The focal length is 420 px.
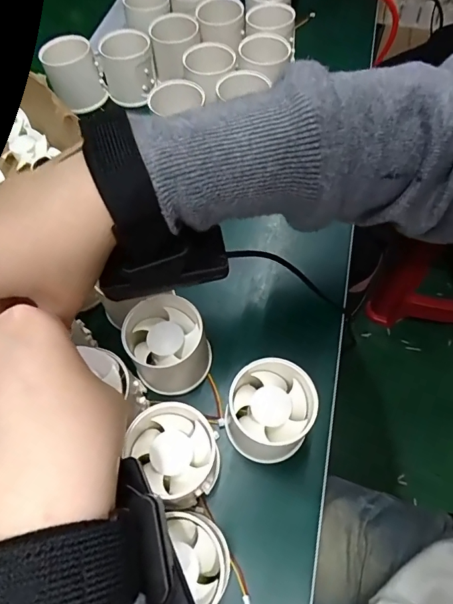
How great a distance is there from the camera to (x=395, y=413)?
1.056 meters

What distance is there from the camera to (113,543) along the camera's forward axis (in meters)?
0.117

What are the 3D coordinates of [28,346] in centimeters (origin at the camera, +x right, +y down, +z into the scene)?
(-7.1, 1.6, 15.0)

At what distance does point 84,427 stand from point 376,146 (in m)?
0.180

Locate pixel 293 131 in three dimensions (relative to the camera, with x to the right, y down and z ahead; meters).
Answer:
(0.031, -0.080, 0.196)

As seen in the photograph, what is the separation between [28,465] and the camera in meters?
0.122

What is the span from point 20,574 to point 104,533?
0.022 metres

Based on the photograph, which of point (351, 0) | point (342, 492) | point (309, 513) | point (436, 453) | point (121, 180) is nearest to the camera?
point (121, 180)

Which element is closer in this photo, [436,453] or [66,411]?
[66,411]

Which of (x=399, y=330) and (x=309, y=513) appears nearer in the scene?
(x=309, y=513)

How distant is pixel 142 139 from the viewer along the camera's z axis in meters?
0.187

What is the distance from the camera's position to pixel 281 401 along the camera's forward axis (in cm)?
25.5

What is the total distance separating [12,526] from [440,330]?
116.3cm

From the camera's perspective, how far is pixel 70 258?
0.197 metres

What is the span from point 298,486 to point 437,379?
93.8cm

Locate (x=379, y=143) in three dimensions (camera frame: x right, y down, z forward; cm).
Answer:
(7.4, -7.7, 20.3)

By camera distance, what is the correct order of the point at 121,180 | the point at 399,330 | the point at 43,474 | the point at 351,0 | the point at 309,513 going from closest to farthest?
the point at 43,474 < the point at 121,180 < the point at 309,513 < the point at 351,0 < the point at 399,330

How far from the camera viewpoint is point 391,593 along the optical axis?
35.3cm

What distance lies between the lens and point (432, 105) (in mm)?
200

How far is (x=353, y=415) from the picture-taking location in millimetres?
1058

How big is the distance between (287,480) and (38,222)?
0.725 feet

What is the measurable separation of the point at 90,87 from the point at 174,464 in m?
0.390

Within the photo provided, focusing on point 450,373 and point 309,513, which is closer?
point 309,513
